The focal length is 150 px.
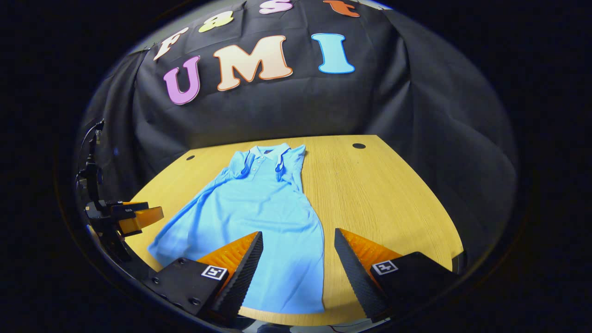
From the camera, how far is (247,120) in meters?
0.638

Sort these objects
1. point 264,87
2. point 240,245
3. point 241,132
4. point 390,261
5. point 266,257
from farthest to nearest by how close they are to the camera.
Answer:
point 241,132 > point 264,87 > point 266,257 > point 240,245 > point 390,261

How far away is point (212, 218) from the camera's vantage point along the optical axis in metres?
0.292

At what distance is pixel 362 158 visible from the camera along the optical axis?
1.518 ft

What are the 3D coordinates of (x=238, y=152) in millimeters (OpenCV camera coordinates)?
(-230, -79, 552)

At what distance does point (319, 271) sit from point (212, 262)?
182 millimetres

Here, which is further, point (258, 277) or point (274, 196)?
point (274, 196)

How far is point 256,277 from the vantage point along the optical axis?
178 millimetres

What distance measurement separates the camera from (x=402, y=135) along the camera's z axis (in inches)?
26.14

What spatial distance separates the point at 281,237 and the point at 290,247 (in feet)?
0.090

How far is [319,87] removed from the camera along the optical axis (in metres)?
0.549

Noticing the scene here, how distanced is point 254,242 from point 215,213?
0.245 meters

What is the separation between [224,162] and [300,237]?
0.451 metres

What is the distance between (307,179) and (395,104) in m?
0.665

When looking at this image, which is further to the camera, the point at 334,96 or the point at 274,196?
the point at 334,96

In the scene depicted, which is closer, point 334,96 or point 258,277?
point 258,277

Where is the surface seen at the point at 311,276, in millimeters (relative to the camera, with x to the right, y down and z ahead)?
(23, 191, 175)

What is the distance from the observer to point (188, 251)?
205mm

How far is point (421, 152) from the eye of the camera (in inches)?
24.43

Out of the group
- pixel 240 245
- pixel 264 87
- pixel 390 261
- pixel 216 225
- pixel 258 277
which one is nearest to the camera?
pixel 390 261

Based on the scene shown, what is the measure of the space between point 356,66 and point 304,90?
0.293 m

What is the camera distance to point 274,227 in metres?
0.272

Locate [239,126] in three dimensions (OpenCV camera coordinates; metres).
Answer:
(-0.278, -0.241, 0.656)
